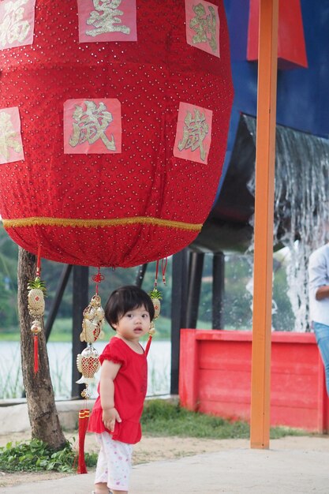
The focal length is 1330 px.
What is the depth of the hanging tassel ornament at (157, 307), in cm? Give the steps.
Edge pixels: (163, 258), (147, 356)
True size ≈ 39.8 cm
Size in the image = √((163 - 147)² + (356 - 258)²) = 99 px
Distance from the camera = focal length × true size / size in the image = 1330 × 39.8 / 99 = 534.7 cm
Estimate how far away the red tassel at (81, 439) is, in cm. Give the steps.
Edge pixels: (84, 409), (81, 474)
True size ≈ 26.9 cm
Size in the image = √((84 - 81)² + (474 - 409)²) = 65 px
Distance from the camera = focal length × true size / size in the image = 1330 × 26.9 / 65 = 550.4 cm
